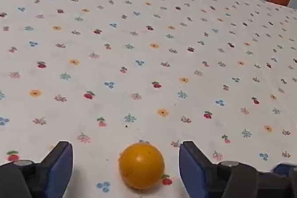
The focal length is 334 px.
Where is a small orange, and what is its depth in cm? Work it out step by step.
Location: (142, 165)
Edges: (118, 166), (165, 166)
Apparent size = 165 - 118 = 47 px
Physical size ≈ 2.5 cm
Distance = focal length * physical size / apparent size = 334 * 2.5 / 47 = 17.8 cm
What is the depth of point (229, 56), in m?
0.322
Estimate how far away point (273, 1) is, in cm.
66.2
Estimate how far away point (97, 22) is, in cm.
31.3
